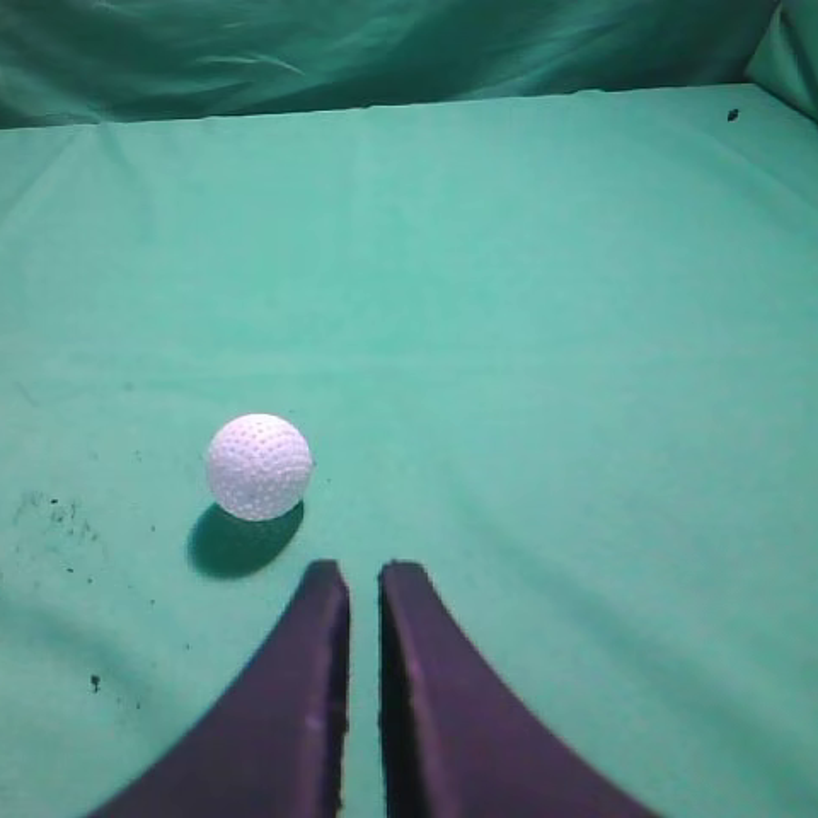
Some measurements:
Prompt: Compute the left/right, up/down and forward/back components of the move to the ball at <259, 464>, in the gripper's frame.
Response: It's 31 mm left, 78 mm down and 160 mm forward.

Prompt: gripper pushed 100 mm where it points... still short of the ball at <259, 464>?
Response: Yes

